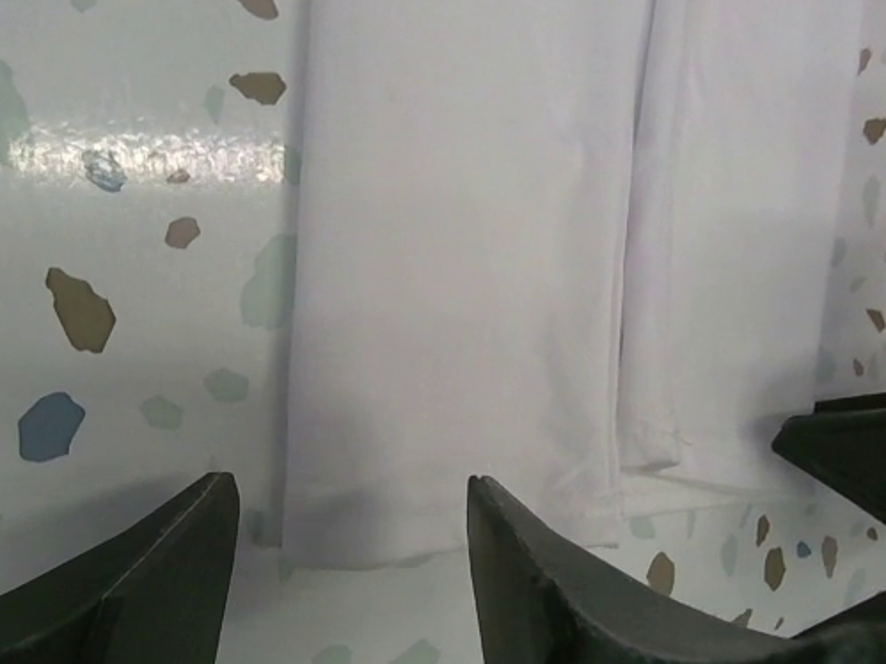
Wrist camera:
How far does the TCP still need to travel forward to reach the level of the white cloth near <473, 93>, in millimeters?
104 mm.
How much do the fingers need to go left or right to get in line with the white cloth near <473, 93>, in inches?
1.3 in right.
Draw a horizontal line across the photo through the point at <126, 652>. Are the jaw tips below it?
No.
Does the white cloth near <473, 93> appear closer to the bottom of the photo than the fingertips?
No.
